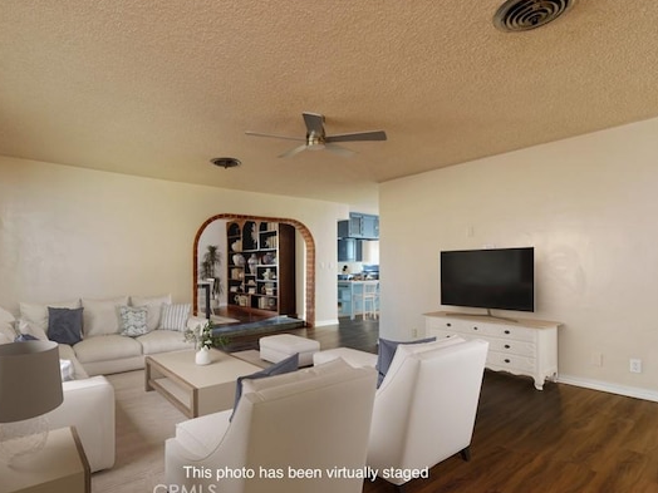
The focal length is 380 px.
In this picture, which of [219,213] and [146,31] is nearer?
[146,31]

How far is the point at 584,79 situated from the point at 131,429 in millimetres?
4275

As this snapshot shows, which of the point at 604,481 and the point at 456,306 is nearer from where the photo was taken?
the point at 604,481

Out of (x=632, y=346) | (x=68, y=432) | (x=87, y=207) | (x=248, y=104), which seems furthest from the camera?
(x=87, y=207)

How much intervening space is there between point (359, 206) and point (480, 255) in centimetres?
448

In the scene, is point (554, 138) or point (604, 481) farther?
point (554, 138)

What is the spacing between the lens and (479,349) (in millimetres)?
2373

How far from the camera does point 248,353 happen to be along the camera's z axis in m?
5.36

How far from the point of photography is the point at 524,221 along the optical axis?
15.2 ft

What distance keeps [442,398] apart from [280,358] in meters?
2.70

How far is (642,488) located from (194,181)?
584 centimetres

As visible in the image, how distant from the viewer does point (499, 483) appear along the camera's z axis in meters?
2.33

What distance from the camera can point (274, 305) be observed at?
348 inches

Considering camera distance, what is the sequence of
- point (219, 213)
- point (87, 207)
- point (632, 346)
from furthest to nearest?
1. point (219, 213)
2. point (87, 207)
3. point (632, 346)

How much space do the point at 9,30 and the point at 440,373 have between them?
3036 millimetres

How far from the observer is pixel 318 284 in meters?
7.81

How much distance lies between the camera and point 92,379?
241 cm

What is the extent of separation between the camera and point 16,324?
12.8 feet

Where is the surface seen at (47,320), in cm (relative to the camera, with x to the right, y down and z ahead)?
(-330, 86, 428)

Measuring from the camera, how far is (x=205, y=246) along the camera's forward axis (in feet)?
34.2

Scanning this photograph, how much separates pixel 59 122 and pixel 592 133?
521 centimetres

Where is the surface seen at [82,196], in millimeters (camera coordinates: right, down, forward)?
(-3395, -690, 5045)

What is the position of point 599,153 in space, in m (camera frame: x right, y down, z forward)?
(2.74, -0.95, 4.07)
